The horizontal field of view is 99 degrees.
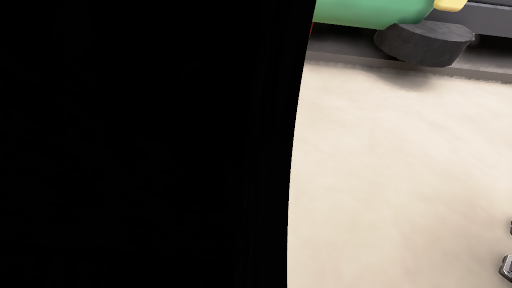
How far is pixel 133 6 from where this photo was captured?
0.133 m

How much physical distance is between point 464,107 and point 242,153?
1.822 metres

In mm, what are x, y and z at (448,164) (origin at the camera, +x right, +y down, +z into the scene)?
(929, 99, 1058)

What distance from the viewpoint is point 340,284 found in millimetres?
679

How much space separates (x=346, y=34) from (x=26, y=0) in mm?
2083

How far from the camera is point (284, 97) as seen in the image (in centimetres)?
2.8

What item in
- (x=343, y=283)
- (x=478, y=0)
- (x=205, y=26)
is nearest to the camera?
(x=205, y=26)

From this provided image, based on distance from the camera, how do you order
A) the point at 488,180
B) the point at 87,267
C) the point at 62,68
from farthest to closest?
the point at 488,180
the point at 87,267
the point at 62,68

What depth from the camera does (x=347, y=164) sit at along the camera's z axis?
1001 mm

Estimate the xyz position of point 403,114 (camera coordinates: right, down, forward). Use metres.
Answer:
(0.870, -0.174, 1.293)

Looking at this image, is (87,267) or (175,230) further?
(87,267)

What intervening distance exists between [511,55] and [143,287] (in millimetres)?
2973

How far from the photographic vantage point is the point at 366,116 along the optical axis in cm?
124.8

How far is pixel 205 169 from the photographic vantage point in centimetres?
26.0

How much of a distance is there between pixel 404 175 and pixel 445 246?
302 millimetres

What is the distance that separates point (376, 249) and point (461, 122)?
1076mm

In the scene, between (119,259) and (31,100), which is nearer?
(31,100)

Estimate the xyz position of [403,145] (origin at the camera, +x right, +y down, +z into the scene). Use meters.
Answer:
(0.752, 0.008, 1.117)

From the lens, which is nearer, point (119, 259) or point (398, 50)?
point (119, 259)

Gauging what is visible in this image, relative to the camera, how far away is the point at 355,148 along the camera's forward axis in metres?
1.072

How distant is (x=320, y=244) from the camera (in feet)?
2.472

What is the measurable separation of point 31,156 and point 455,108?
6.270ft

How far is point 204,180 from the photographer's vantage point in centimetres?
27.8
